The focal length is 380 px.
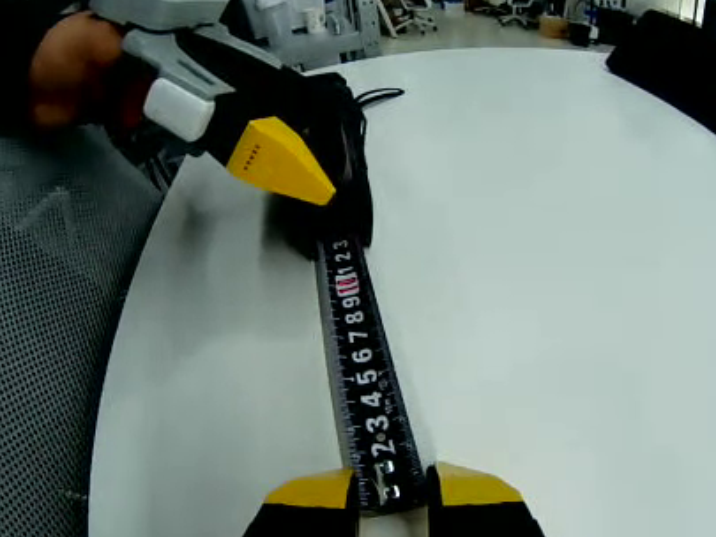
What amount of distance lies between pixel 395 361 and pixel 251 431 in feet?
0.225

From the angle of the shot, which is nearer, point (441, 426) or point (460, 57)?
point (441, 426)

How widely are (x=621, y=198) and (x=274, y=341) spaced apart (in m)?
0.238

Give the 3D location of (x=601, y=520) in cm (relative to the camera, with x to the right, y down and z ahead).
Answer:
(8.8, 9.0, 9.1)

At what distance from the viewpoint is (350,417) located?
0.125 metres

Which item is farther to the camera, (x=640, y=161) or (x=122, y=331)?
(x=640, y=161)

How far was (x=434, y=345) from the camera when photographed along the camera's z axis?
6.24 inches

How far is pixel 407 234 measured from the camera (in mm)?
211

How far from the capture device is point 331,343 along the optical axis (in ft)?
0.488

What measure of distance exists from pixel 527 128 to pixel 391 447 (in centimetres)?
28.8

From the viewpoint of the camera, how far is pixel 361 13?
0.838m

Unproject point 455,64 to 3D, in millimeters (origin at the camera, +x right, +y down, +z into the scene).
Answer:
(125, -276, 438)

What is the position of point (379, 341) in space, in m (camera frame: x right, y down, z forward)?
(0.008, 0.028, 0.144)

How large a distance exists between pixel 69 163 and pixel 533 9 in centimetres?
507.9

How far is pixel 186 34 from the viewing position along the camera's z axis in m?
0.168

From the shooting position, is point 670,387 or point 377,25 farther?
point 377,25

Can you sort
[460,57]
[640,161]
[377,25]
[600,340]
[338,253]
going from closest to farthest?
[600,340] → [338,253] → [640,161] → [460,57] → [377,25]

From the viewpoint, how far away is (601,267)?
17.2 cm

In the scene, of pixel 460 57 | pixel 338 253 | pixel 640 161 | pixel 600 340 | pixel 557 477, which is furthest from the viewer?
pixel 460 57

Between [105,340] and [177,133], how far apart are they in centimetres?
14.9

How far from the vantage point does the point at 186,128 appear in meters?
0.148

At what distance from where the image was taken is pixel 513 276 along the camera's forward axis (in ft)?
0.583

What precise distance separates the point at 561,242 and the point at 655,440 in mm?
119
